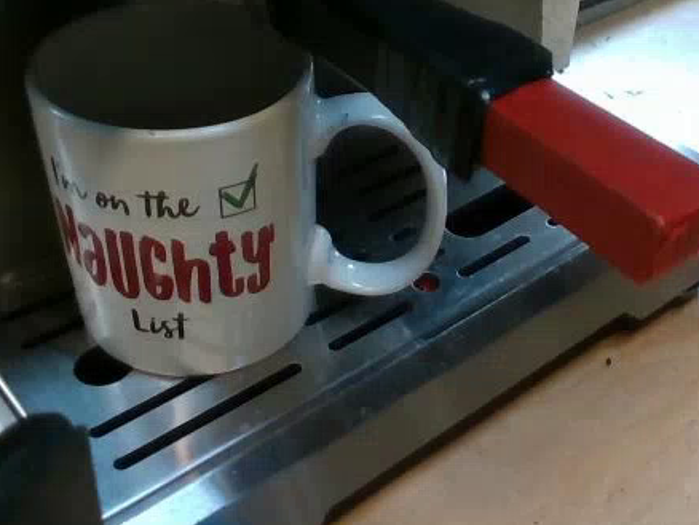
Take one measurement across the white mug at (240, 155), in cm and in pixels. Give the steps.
True span ≈ 11.2 cm
Edges: (203, 1), (286, 342)
Apparent span = √((286 − 203)² + (342 − 1)²) = 351 px
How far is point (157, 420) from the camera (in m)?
0.302
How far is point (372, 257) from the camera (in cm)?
36.7
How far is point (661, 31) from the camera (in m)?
0.642
